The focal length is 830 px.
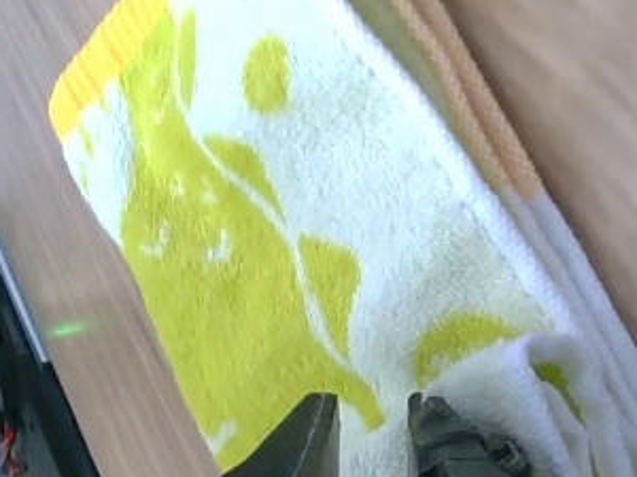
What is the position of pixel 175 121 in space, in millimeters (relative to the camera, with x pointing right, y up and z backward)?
(-33, 27, -200)

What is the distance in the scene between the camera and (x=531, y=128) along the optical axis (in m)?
0.14

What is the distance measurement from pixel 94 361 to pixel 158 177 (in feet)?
0.56

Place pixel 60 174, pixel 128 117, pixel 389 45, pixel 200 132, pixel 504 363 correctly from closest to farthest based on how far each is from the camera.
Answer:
pixel 504 363 < pixel 389 45 < pixel 200 132 < pixel 128 117 < pixel 60 174

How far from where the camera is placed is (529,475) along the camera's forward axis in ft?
0.41

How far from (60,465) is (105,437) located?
0.05 meters

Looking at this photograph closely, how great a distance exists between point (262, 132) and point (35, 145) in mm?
239

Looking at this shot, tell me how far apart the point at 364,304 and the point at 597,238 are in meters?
0.05

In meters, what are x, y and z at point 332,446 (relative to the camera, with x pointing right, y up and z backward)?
(0.002, -0.033, -0.132)

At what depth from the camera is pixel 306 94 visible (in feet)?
0.53

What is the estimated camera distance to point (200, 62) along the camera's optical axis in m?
0.19

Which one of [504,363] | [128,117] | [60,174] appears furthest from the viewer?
[60,174]

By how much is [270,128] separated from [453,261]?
0.05m

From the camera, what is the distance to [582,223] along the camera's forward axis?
133 mm

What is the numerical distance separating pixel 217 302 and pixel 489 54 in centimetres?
9.3

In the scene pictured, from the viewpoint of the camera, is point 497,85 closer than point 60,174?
Yes

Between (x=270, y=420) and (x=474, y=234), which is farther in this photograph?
(x=270, y=420)

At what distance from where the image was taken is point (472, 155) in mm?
137

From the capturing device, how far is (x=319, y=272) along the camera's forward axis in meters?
0.17

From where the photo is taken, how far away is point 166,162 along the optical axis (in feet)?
0.68

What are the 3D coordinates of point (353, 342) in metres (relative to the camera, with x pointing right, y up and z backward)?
(0.007, -0.021, -0.164)

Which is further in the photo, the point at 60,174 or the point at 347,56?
the point at 60,174

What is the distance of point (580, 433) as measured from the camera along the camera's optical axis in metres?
0.12
